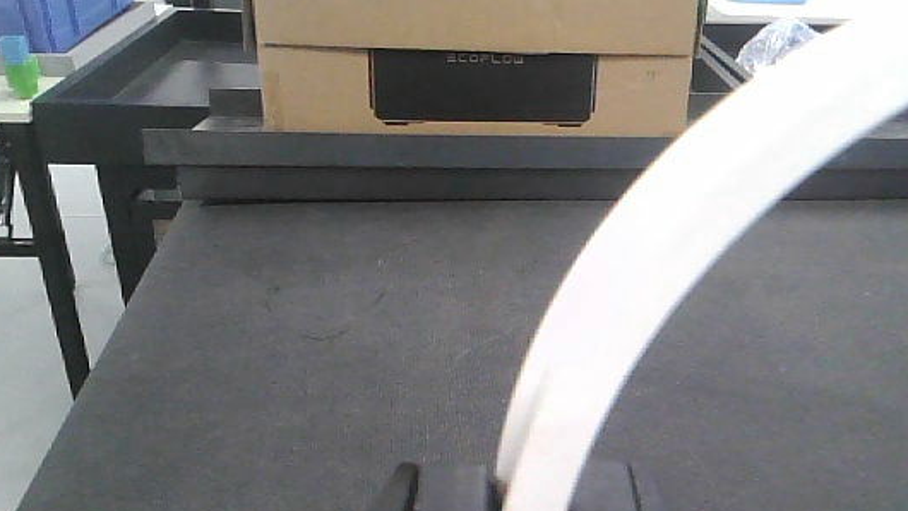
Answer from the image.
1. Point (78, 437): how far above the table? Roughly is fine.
Around 0 centimeters
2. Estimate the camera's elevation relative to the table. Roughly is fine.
Around 40 centimeters
